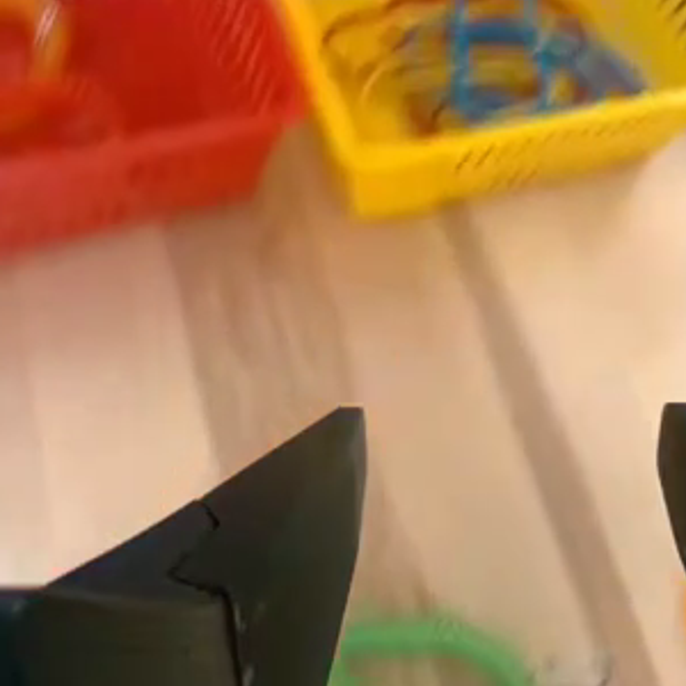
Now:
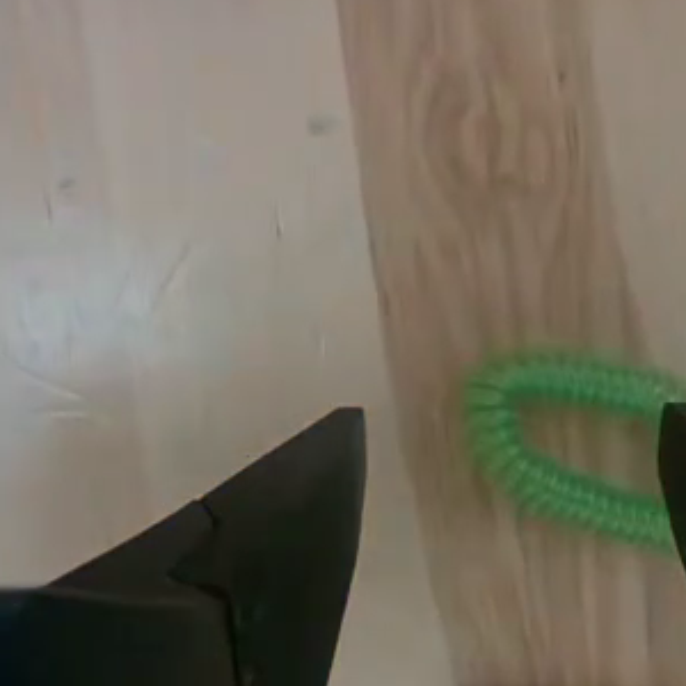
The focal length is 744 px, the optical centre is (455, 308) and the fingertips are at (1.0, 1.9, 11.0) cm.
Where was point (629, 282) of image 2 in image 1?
[417, 558]
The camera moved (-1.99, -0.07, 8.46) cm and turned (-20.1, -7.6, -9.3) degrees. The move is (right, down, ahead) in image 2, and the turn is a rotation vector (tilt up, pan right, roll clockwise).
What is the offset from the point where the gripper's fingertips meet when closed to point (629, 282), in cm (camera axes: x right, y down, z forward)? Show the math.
In image 1: (417, 558)
Lens distortion: small
Corrected for the turn = (417, 558) rotated by (20.1, 7.6, 9.3) degrees = (499, 288)
Parallax in x = 499 − 629 = -130 px
Pixels from centre = 499 − 455 = 44 px
Depth = (focal length × move right − pixels from centre × move ahead) ÷ parallax = (744 × (-1.99) − 44 × 8.46) ÷ (-130) = (-1480.56 − 372.24) ÷ (-130) = -1852.8 ÷ (-130) = 14.3 cm
Right of the camera = (x − centre x) × depth ÷ focal length = (629 − 455) × 14.3 ÷ 744 = 3.3 cm
Down from the camera = (y − centre y) × depth ÷ focal length = (282 − 308) × 14.3 ÷ 744 = -0.5 cm
Offset = (right, down, depth) − fingertips = (3.3, -0.5, 14.3) − (1.0, 1.9, 11.0) = (2.3, -2.4, 3.3) cm
Between the fingers? no
